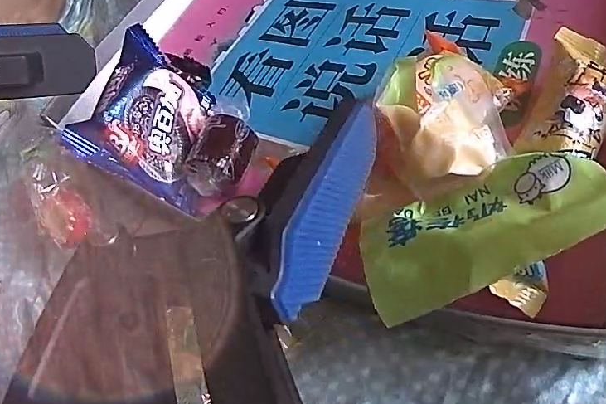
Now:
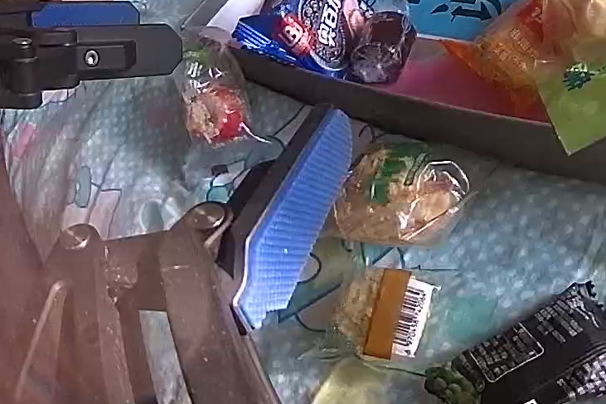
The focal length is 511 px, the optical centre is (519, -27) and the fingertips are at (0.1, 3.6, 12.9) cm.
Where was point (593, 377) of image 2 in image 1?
out of view
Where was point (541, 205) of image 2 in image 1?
[383, 357]
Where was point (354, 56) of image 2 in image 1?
[186, 168]
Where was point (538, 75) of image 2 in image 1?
[365, 214]
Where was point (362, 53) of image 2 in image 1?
[192, 166]
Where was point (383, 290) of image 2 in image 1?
out of view
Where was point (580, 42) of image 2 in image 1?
[413, 177]
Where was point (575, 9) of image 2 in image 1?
[404, 137]
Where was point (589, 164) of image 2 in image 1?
[432, 322]
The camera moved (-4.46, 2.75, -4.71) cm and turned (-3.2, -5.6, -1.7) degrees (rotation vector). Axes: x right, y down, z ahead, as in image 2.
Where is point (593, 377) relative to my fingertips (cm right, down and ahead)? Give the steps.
Match in image 1: out of view, so can't triangulate
Depth ≈ 11.8 cm
Right of the camera ≈ 2.2 cm
Down from the camera ≈ 12.2 cm
From the fingertips = (right, down, depth) - fingertips = (2.2, 12.2, 11.8) - (0.1, 3.6, 12.9) = (2.1, 8.6, -1.1) cm
Would closing now pinch that exact spot? no
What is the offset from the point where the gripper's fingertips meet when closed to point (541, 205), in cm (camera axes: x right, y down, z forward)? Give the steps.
Match in image 1: (383, 357)
Lens distortion: too large to triangulate
Depth ≈ 18.9 cm
Right of the camera ≈ 0.9 cm
Down from the camera ≈ 9.2 cm
From the fingertips = (right, down, depth) - fingertips = (0.9, 9.2, 18.9) - (0.1, 3.6, 12.9) = (0.8, 5.6, 6.0) cm
Would closing now pinch that exact spot? no
